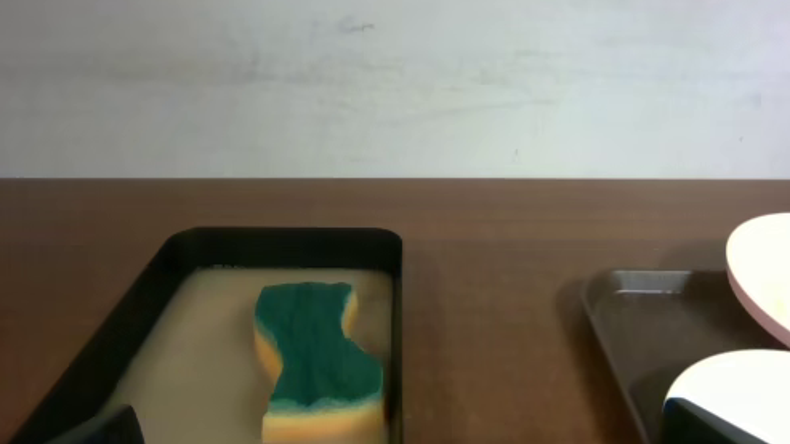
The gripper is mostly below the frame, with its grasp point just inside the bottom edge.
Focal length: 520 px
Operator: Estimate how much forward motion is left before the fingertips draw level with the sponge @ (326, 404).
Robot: 142 millimeters
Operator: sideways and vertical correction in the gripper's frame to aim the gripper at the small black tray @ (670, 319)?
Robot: right 202 millimeters, down 151 millimeters
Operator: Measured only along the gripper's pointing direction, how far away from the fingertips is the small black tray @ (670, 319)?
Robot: 258 millimeters
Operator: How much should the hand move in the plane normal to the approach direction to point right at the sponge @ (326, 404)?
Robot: left 42 millimeters, down 127 millimeters
